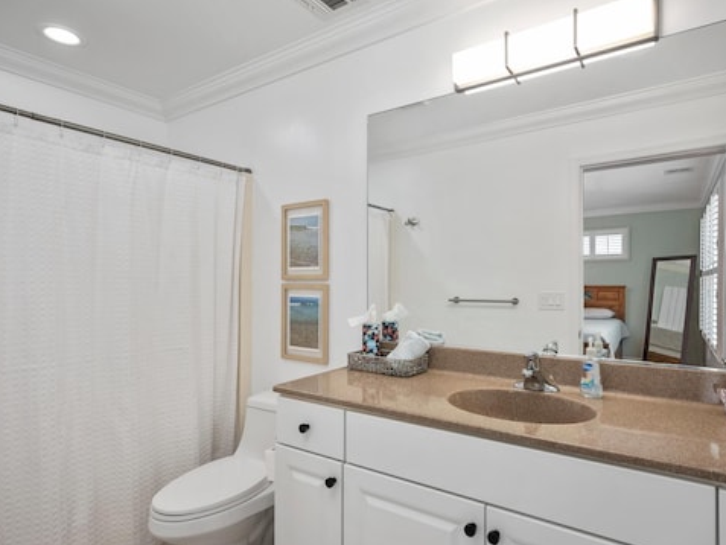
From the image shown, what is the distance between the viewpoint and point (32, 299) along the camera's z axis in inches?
66.6

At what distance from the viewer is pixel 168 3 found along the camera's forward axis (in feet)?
6.21

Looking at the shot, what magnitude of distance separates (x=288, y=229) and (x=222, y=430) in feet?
3.56

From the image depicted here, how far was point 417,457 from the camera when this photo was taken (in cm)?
117

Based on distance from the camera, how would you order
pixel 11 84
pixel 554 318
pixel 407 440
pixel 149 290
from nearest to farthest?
pixel 407 440 < pixel 554 318 < pixel 149 290 < pixel 11 84

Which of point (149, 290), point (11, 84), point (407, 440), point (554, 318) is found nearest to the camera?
point (407, 440)

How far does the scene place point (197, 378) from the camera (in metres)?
2.14

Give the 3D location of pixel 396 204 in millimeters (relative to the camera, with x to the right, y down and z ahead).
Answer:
(154, -294, 1900)

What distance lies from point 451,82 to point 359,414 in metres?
1.31

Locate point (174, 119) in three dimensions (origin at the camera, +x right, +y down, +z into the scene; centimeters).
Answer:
(-118, -96, 288)

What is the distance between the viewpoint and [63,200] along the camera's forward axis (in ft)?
5.84

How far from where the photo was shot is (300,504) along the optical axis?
1421mm

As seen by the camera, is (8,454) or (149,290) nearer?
(8,454)

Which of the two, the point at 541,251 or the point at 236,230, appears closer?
the point at 541,251

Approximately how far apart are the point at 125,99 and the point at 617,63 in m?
2.61

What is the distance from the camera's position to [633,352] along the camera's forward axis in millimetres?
1359

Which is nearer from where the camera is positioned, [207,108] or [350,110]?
[350,110]

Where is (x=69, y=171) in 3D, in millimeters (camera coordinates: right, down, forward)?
(-1137, -391, 1800)

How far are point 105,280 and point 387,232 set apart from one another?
1.19m

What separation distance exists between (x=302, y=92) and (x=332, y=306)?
3.53 feet

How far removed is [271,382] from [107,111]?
186cm

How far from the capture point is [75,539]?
68.8 inches

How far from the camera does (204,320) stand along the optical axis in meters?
2.18
